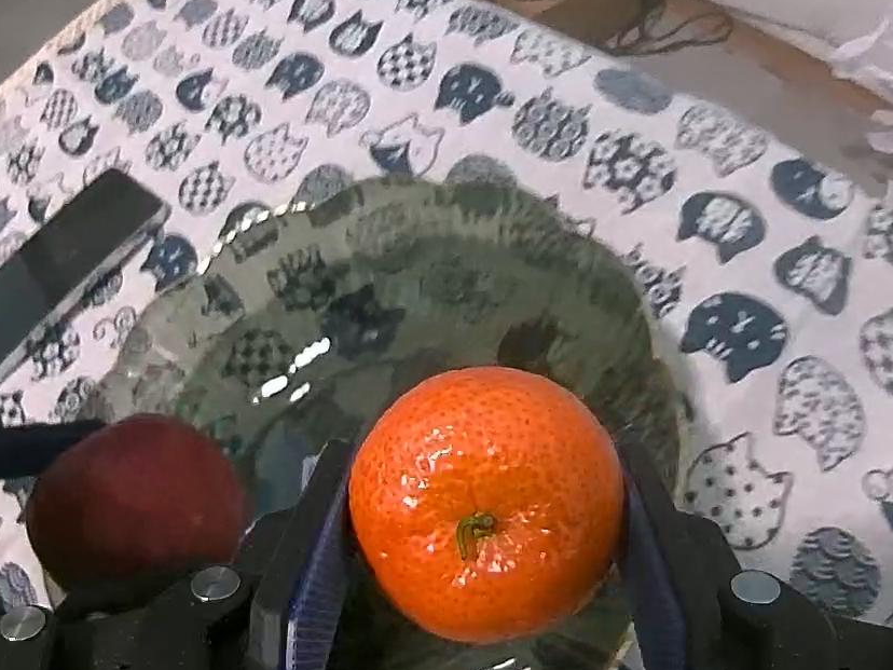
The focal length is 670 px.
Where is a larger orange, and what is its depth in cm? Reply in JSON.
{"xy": [486, 484], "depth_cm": 9.5}
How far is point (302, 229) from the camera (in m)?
0.339
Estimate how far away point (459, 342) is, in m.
0.282
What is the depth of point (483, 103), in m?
0.342
